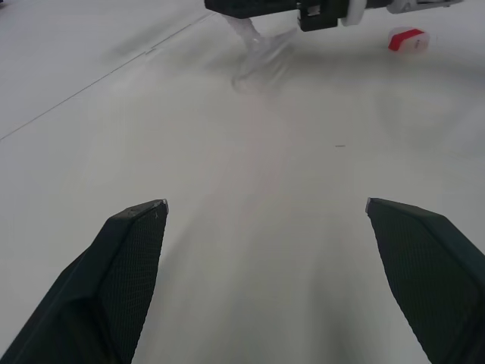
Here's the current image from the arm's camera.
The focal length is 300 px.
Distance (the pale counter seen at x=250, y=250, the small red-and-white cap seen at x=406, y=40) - 278 millimeters
